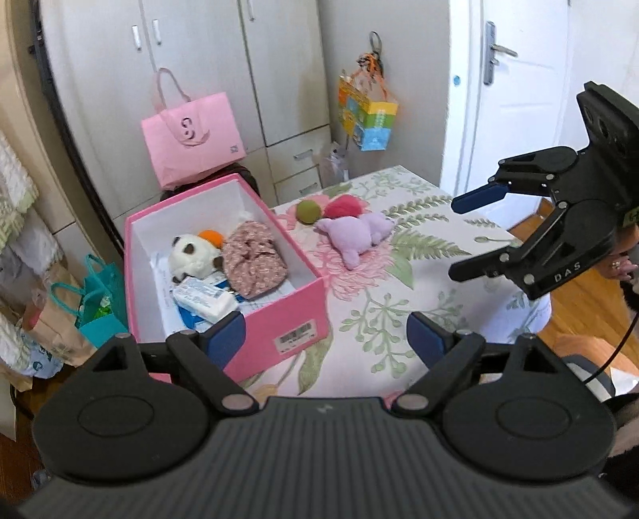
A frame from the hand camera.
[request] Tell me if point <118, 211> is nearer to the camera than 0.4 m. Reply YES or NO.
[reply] NO.
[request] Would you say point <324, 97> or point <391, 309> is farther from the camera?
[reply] Point <324, 97>.
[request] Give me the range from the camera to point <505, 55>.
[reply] About 0.691 m.
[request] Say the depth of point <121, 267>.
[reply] About 1.171 m.
